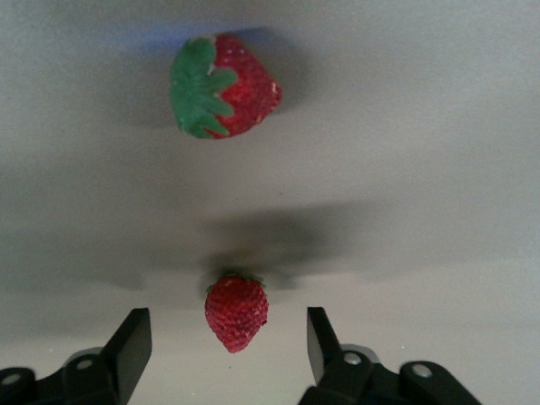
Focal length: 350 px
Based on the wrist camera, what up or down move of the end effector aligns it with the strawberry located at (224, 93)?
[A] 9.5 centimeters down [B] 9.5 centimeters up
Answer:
B
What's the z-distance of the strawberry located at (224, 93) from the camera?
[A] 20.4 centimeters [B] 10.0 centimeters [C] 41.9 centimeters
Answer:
B
